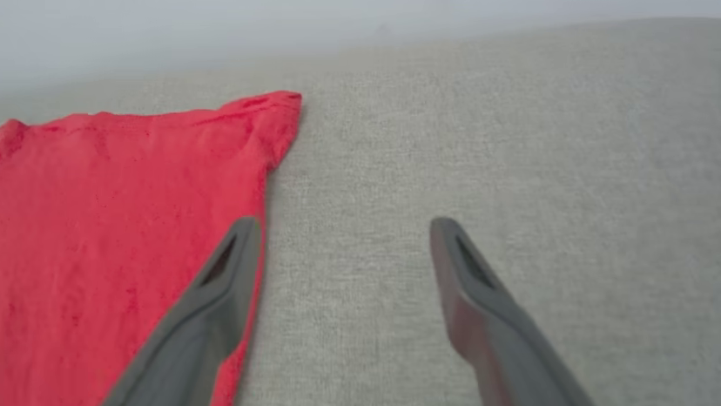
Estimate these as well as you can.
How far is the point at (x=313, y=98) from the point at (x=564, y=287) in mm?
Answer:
211
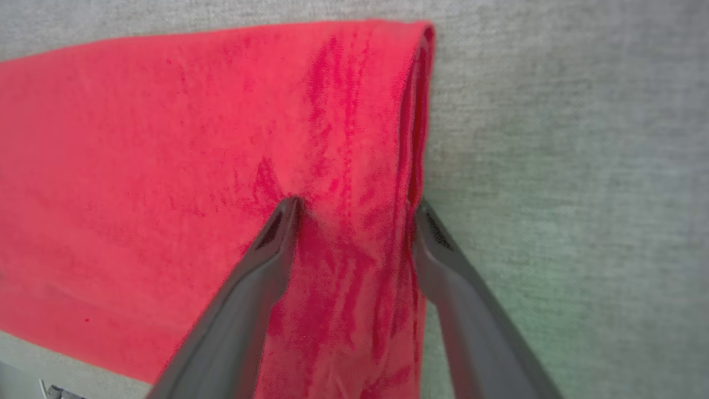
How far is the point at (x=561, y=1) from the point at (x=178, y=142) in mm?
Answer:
125
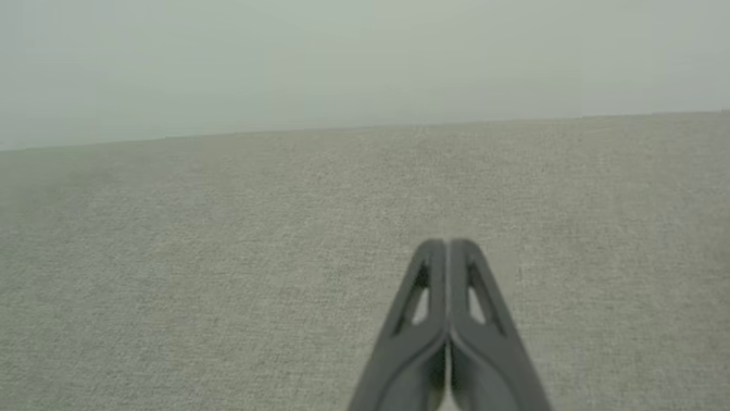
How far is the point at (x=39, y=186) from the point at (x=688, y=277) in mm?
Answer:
532
